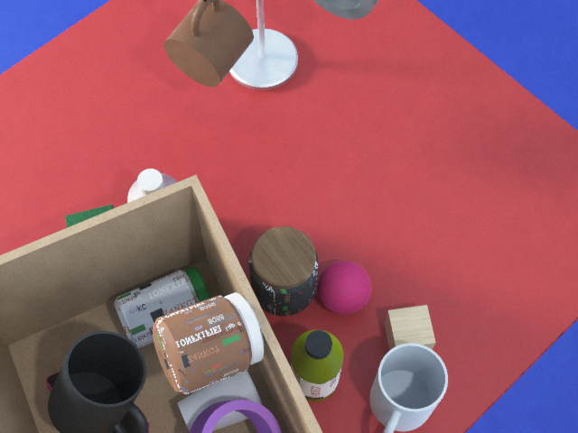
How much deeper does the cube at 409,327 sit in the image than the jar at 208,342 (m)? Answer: 0.204
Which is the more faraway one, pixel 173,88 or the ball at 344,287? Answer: pixel 173,88
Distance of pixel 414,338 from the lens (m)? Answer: 1.067
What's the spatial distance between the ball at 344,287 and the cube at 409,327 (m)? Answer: 0.095
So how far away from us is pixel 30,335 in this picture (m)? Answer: 1.115
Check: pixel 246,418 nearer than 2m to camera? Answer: Yep.
